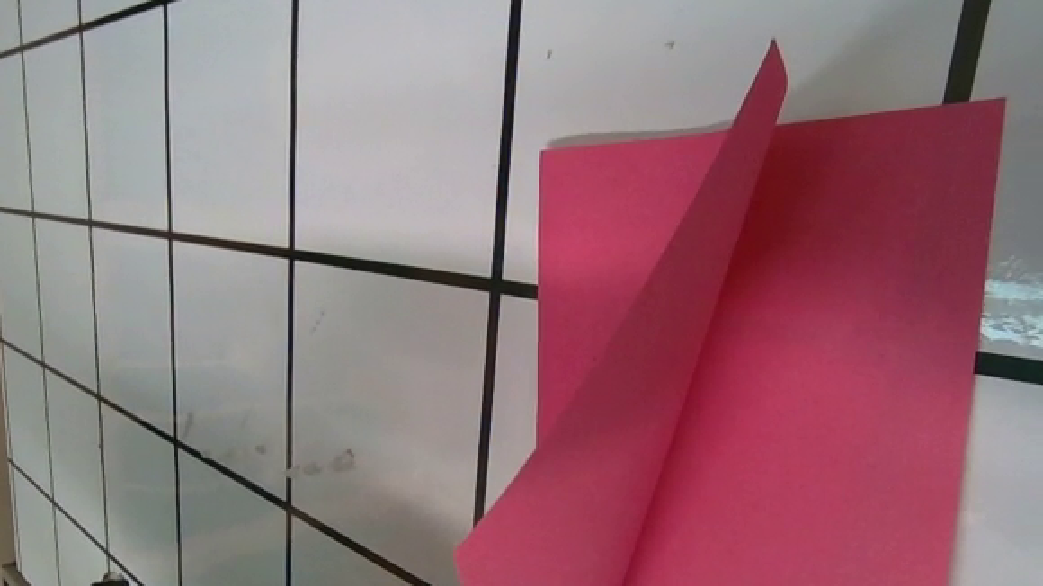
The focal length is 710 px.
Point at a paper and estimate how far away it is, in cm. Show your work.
Position in the image: (738, 486)
Edges: (539, 376), (964, 426)
Size in pixels = sqrt((964 - 539)^2 + (426 - 376)^2) = 428 px
Actual size: about 9.3 cm
Depth = focal length * actual size / size in pixels = 710 * 9.3 / 428 = 15.4 cm
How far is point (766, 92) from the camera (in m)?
0.133
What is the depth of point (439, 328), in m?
0.212
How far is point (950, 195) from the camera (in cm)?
12.1
